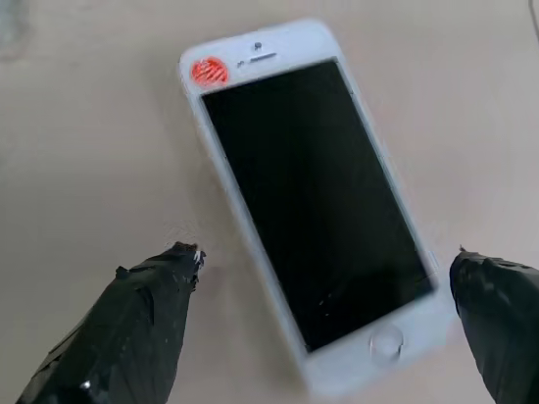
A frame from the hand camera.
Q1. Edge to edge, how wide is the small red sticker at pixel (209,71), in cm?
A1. 1.1

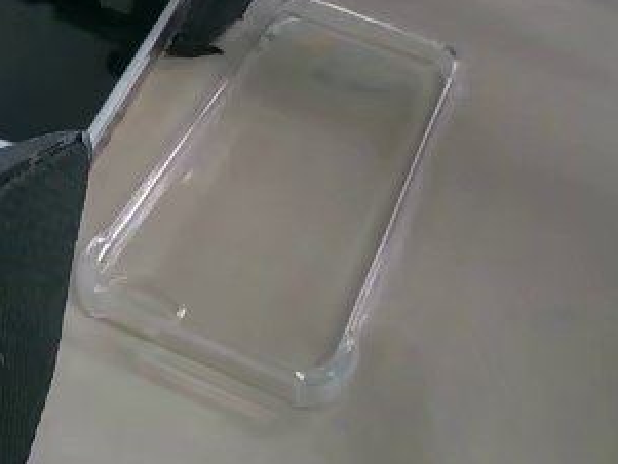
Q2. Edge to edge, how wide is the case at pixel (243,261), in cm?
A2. 5.4

